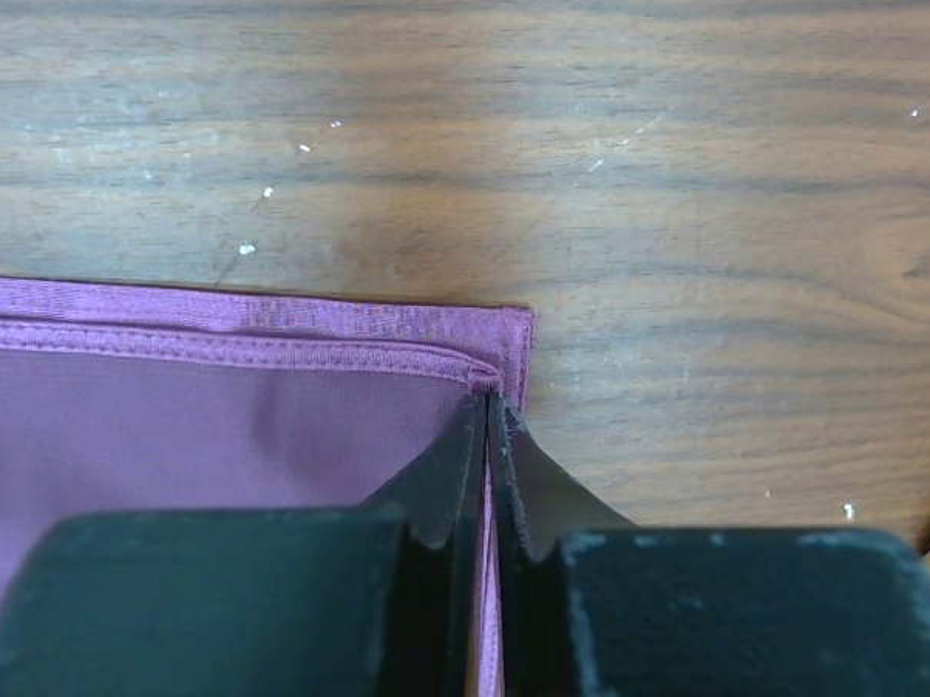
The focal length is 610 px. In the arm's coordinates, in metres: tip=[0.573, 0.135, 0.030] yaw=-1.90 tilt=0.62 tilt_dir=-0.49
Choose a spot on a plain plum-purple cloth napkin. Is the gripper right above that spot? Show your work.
Plain plum-purple cloth napkin: at (135, 396)
Where the gripper would land: (484, 397)
Offset right in the image ≈ -0.084 m
Offset up in the image ≈ 0.005 m
Image right, in the arm's axes = (cos(yaw), sin(yaw)) = (cos(-1.90), sin(-1.90)) = (-0.323, -0.946)
Image up, in the arm's axes = (-sin(yaw), cos(yaw)) = (0.946, -0.323)
Move = offset right · image right + offset up · image up = -0.084 · (-0.323, -0.946) + 0.005 · (0.946, -0.323) = (0.032, 0.078) m
Goal = tip + move = (0.573, 0.135) + (0.032, 0.078) = (0.605, 0.213) m
Distance to move = √(0.032² + 0.078²) = 0.084 m
Lined up (within 0.02 m)? 0.084 ≥ 0.02, so no
